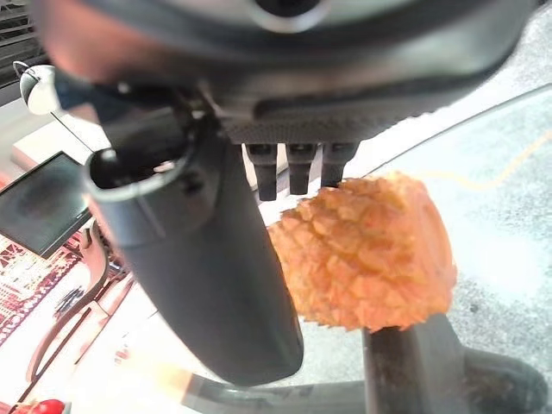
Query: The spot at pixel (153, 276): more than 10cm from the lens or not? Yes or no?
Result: no
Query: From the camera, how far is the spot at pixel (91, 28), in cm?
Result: 4.0
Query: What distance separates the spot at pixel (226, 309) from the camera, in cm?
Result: 6.4
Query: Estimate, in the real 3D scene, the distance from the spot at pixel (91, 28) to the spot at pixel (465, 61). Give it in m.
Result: 0.063
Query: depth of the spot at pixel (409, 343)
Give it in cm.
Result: 14.8
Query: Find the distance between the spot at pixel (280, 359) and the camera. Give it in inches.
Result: 3.3
